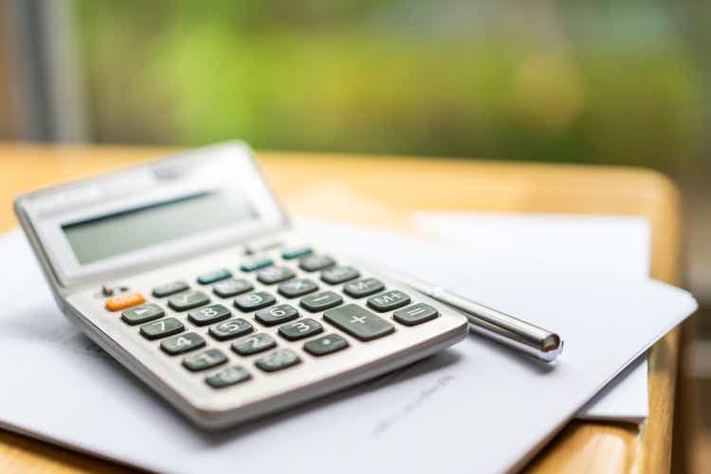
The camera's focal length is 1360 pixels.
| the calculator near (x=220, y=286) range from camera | 17.2 inches |
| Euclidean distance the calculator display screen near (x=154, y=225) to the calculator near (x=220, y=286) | 2.0 inches |
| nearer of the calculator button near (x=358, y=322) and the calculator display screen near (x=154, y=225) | The calculator button |
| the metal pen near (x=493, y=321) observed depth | 16.5 inches |
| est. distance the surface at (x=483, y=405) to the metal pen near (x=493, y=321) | 1.5 inches |
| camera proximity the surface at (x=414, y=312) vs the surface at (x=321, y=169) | The surface at (x=414, y=312) |
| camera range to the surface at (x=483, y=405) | 15.3 inches |
